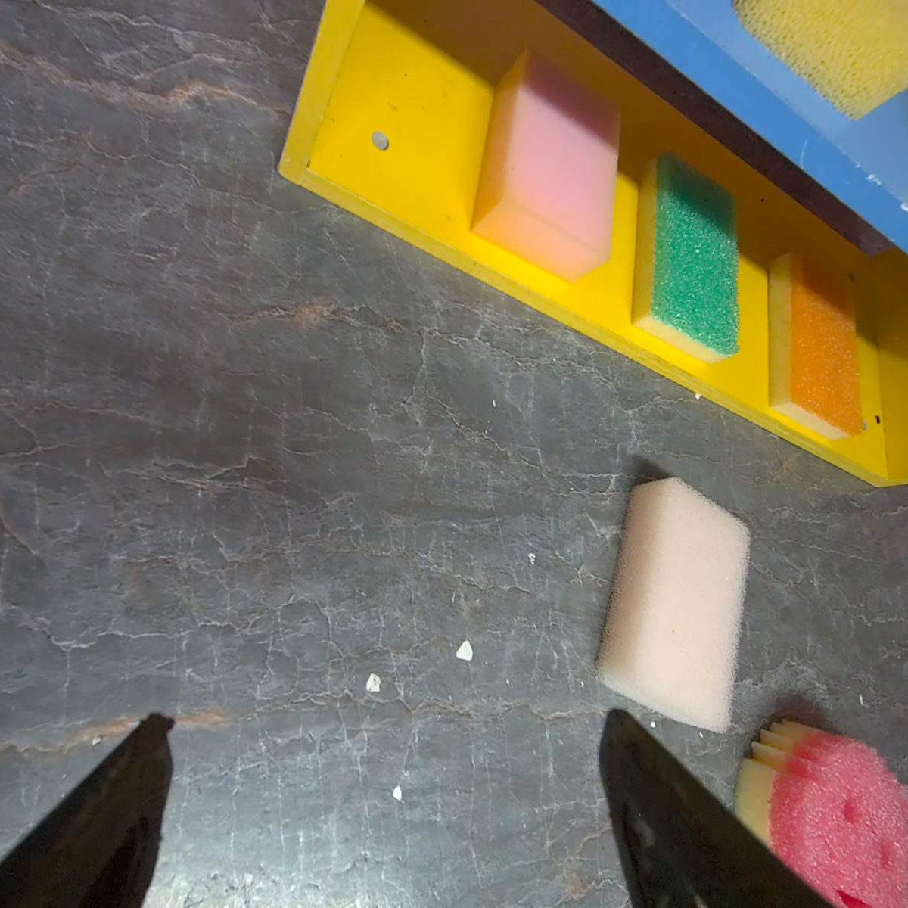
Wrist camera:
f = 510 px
If a hook dragged the pale sponge located at (676,603) horizontally until it lined up with the picture's centre, would it move right or left? left
Suppose we store range-from-camera for the coarse yellow sponge located at (862,48) and the round red smiley sponge located at (822,799). Which gets the minimum of the two ranges, the coarse yellow sponge located at (862,48) or the round red smiley sponge located at (822,799)? the coarse yellow sponge
If a robot told to pick up whichever of the round red smiley sponge located at (822,799) or the pale sponge located at (676,603) is on the left grabbed the wrong one, which did it grab? the round red smiley sponge
